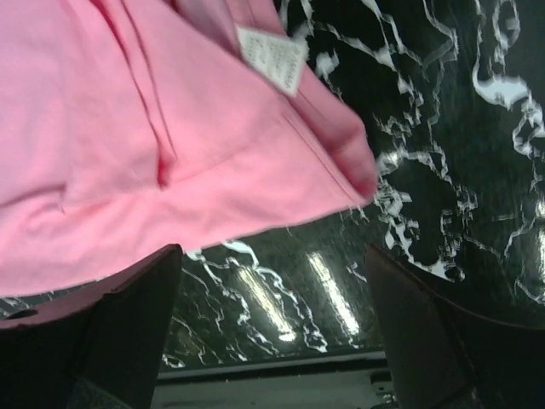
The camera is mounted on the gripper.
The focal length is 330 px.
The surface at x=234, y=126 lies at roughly twenty-three centimetres from the camera.
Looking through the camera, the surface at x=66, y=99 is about twenty-three centimetres away.
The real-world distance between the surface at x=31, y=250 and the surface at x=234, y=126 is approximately twenty-seven centimetres.
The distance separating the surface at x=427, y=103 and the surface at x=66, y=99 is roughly twenty-four centimetres.
